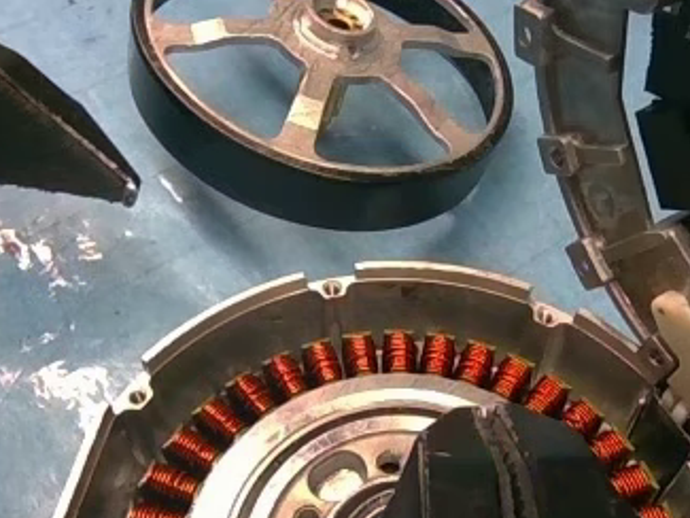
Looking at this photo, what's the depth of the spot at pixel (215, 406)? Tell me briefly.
Estimated at 131 millimeters.
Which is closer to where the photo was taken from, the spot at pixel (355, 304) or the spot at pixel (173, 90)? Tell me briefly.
The spot at pixel (355, 304), by the look of it.
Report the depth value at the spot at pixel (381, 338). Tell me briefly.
140 millimeters.
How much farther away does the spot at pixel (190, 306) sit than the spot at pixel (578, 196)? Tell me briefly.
52 millimeters behind.
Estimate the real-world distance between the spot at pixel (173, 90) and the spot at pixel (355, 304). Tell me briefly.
My estimate is 62 millimeters.
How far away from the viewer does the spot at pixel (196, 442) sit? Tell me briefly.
Its depth is about 127 millimeters.
